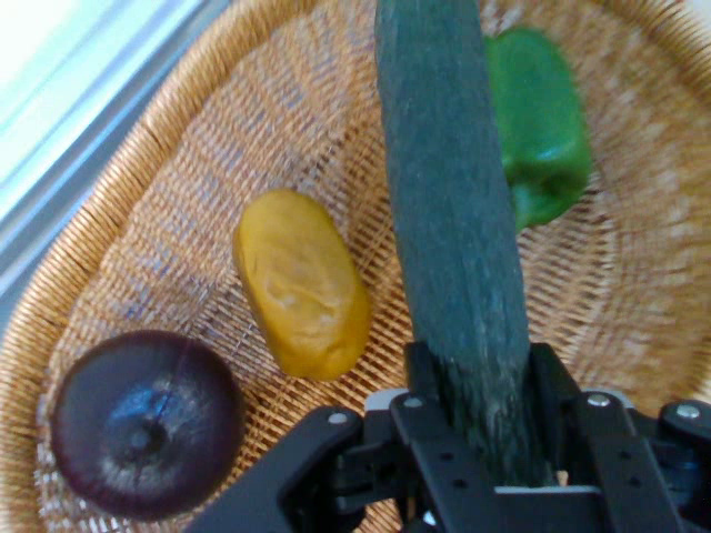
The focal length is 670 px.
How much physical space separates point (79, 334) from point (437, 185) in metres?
0.210

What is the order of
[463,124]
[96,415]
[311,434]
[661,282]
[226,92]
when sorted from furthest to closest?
[226,92]
[661,282]
[96,415]
[463,124]
[311,434]

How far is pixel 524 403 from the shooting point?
162 mm

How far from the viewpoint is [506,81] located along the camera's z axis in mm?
292

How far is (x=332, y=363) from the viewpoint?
0.964 feet

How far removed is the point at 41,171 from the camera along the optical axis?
41.4cm

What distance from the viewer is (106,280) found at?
32.0cm

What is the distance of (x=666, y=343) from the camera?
283 millimetres

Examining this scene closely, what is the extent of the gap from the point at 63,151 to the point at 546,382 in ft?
1.171

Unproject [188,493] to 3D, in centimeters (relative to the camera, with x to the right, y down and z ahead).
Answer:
(-6.8, 9.2, 27.4)

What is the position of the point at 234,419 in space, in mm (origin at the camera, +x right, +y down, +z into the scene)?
(-52, 66, 291)

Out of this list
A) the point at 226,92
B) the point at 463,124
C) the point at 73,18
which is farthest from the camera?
the point at 73,18

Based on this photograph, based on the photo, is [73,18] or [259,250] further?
[73,18]

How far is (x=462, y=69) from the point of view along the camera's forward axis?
186 mm

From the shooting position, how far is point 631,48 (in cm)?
31.5

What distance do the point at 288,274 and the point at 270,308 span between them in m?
0.016

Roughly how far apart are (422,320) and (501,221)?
0.033 metres

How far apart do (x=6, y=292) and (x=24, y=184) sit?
66 millimetres

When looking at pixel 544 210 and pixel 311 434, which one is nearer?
pixel 311 434

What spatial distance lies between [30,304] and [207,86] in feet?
0.419

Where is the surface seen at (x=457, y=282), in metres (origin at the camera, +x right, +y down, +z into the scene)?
(0.025, 0.004, 0.169)

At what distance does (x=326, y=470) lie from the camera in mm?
126

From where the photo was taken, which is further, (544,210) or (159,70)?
(159,70)
